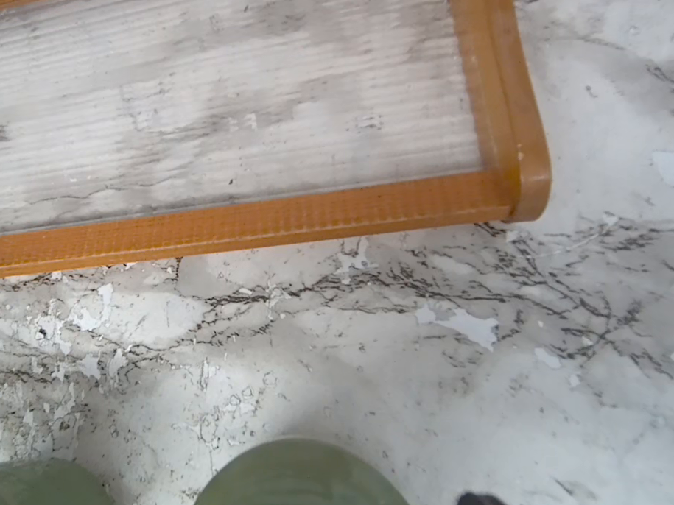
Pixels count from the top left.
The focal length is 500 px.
Looking through the camera, the surface at (417, 124) is about 0.260 m away.
The camera is separated from the surface at (102, 503) by 0.201 m.
The camera is separated from the surface at (522, 382) by 0.231 m.
